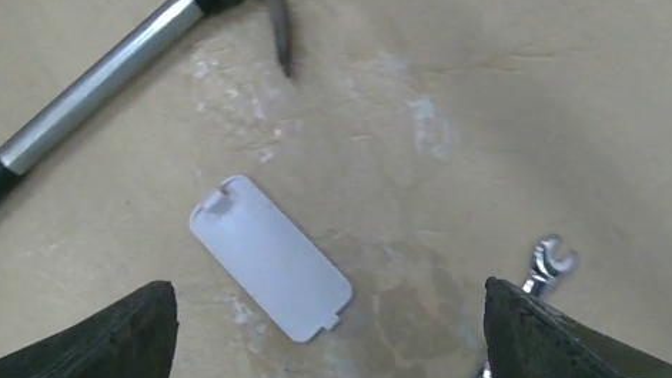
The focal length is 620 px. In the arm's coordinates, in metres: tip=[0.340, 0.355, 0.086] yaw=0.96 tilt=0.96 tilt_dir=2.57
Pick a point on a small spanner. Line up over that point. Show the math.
Small spanner: at (542, 270)
Going straight down, the gripper lands at: (344, 289)
Gap right in the image ≈ 0.068 m
Gap up in the image ≈ 0.006 m
Image right, in the arm's axes = (cos(yaw), sin(yaw)) = (cos(0.96), sin(0.96)) = (0.574, 0.819)
Image up, in the arm's axes = (-sin(yaw), cos(yaw)) = (-0.819, 0.574)
Move = gap right × image right + gap up × image up = 0.068 × (0.574, 0.819) + 0.006 × (-0.819, 0.574) = (0.034, 0.059) m
Goal = tip + move = (0.340, 0.355) + (0.034, 0.059) = (0.374, 0.414) m
Distance to move = √(0.034² + 0.059²) = 0.068 m
Already lined up (within 0.02 m)? 0.068 ≥ 0.02, so no
